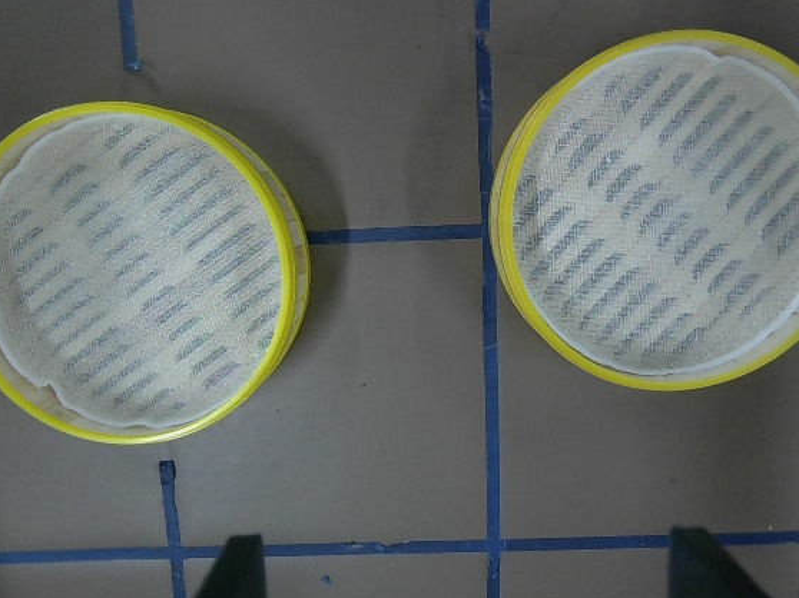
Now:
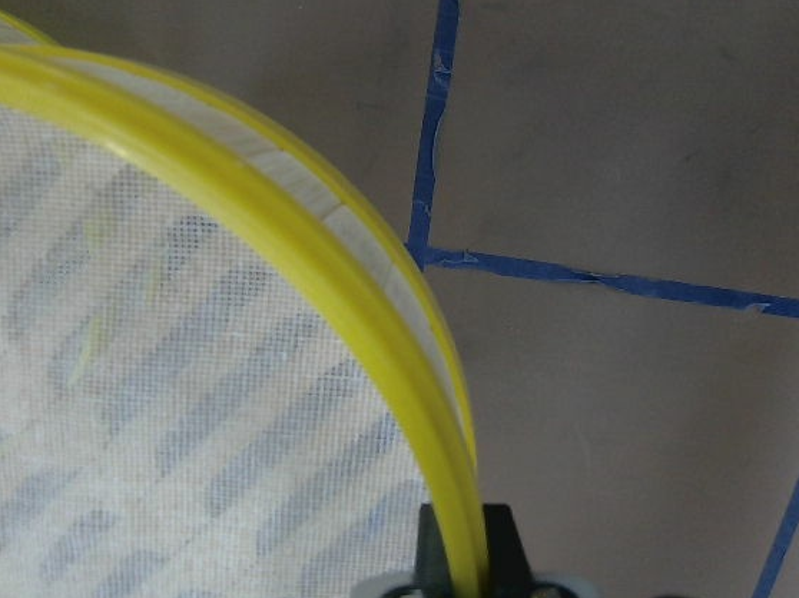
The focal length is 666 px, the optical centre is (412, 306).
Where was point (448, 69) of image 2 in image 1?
[489, 98]
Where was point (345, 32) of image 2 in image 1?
[417, 87]
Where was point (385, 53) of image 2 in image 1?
[445, 95]
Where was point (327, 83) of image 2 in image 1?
[409, 123]
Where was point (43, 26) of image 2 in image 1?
[215, 121]
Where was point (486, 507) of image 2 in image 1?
on the gripper
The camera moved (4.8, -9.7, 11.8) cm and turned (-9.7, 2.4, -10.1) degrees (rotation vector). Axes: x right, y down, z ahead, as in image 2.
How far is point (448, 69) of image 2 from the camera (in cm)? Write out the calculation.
Match in image 1: (489, 98)
Lens distortion: small
With the camera's turn undone = (489, 98) rotated by (9.7, -2.4, 10.1) degrees = (513, -16)
Parallax in y = -16 - 69 = -85 px
Pixels from centre = -16 - 306 = -322 px
Depth = (focal length · move down - pixels from centre · move ahead) / parallax = (666 · (-9.7) - (-322) · 11.8) / (-85) = (-6460.2 - (-3799.6)) / (-85) = -2660.6 / (-85) = 31.3 cm
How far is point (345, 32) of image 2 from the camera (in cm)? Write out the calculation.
Match in image 1: (417, 87)
Lens distortion: small
With the camera's turn undone = (417, 87) rotated by (9.7, -2.4, 10.1) degrees = (440, -44)
Parallax in x = 440 - 345 = 95 px
Pixels from centre = 440 - 412 = 28 px
Depth = (focal length · move right - pixels from centre · move ahead) / parallax = (666 · 4.8 - 28 · 11.8) / 95 = (3196.8 - 330.4) / 95 = 2866.4 / 95 = 30.2 cm
